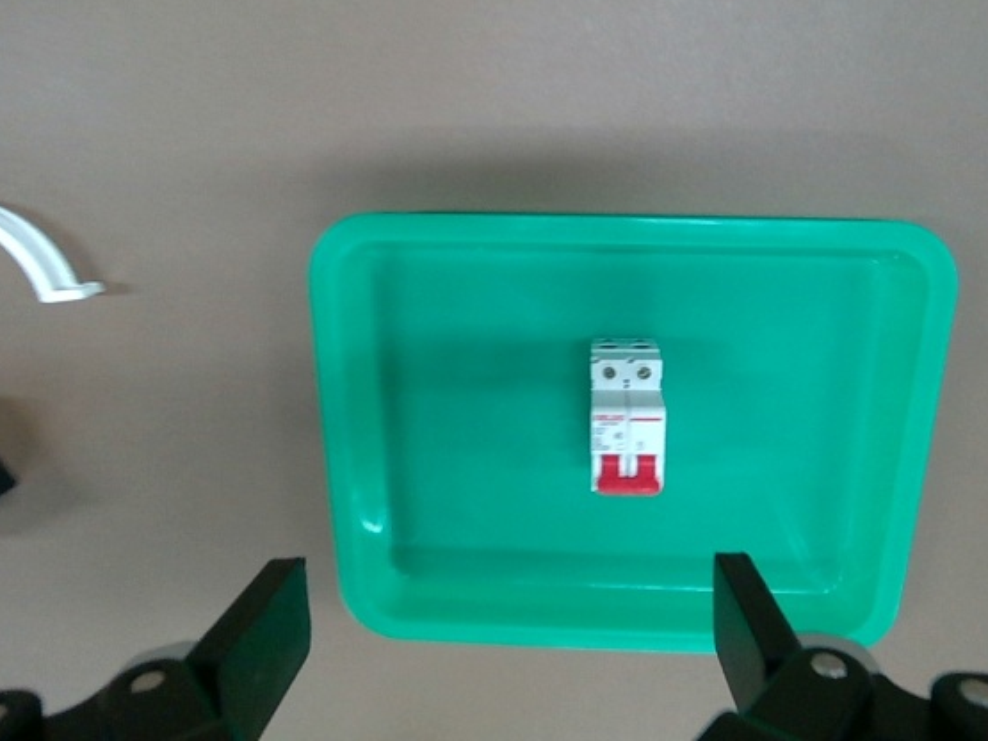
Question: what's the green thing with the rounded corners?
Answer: a plastic tray

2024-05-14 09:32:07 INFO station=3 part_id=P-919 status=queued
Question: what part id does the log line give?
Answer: the part id in the log is P-919.

Question: Figure out the length of the breaker at (627, 415). Tell me briefly.
Answer: I'd say 75 mm.

Question: Set the gripper width for the breaker at (627, 415): how wide is it? Tell me briefly.
Answer: Somewhere near 35 mm.

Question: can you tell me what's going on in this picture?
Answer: a white and red circuit breaker sits in a green tray on a plain beige-grey surface, with black gripper fingers at the bottom and part of a curved white object off to the left.

